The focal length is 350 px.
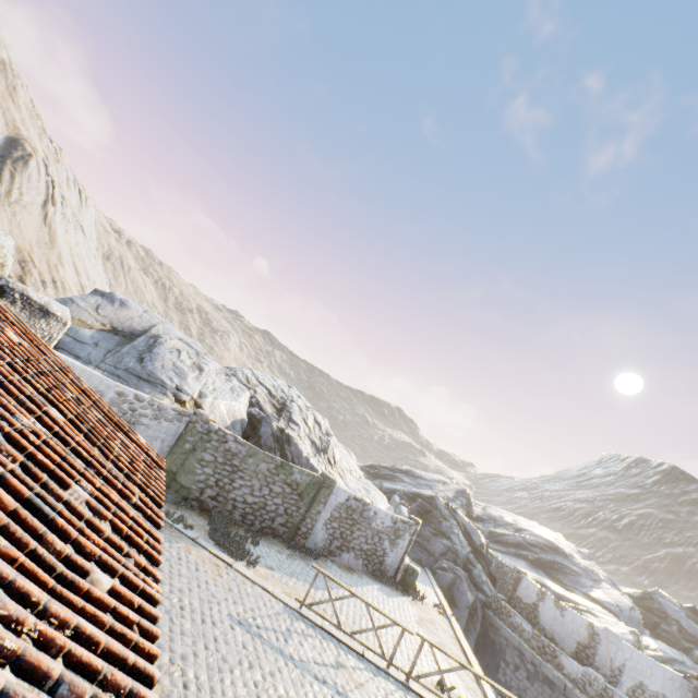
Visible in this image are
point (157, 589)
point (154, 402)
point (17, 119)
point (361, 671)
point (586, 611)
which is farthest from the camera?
point (17, 119)

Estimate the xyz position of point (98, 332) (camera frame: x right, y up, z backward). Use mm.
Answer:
(-10573, 714, -14742)

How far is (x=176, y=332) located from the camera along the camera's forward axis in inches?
773

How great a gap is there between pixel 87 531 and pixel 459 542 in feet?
91.2

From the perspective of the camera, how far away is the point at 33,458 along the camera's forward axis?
289 cm

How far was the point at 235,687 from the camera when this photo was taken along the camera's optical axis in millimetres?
6590

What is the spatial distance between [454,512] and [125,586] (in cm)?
2955

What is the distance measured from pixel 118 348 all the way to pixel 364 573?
15.0 meters

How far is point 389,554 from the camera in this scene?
1748 cm

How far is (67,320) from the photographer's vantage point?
11938 millimetres

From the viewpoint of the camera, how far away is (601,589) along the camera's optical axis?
1195 inches

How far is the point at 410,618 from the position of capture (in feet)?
47.1

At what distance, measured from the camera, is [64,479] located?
3.01 metres

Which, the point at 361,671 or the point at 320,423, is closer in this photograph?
the point at 361,671

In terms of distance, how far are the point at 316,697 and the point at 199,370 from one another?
13023 millimetres

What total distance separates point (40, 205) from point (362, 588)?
3923cm

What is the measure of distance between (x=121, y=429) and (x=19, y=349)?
5.95 feet

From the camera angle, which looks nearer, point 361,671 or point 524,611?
point 361,671

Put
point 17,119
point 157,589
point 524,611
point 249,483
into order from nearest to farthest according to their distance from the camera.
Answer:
point 157,589 < point 249,483 < point 524,611 < point 17,119

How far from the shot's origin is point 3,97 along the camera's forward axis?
107 ft

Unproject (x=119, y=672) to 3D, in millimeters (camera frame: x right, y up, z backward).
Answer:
(-1314, -1850, -1997)

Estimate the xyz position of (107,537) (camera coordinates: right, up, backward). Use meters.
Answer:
(-2.07, -1.61, -2.99)

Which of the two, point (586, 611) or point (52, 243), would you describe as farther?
point (52, 243)
